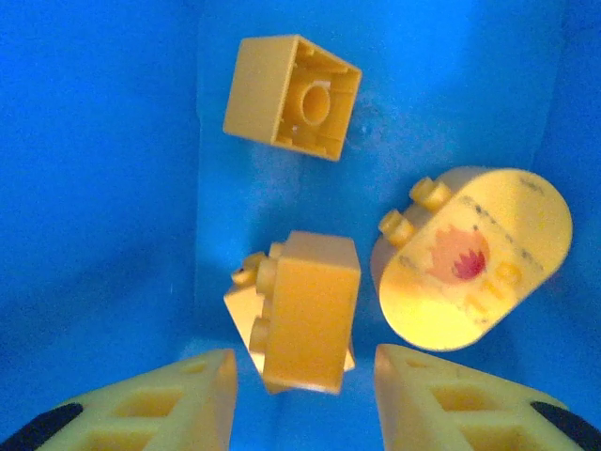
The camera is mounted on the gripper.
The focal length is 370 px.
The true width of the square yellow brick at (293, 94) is 4.2 cm.
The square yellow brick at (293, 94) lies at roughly 11.6 cm from the camera.
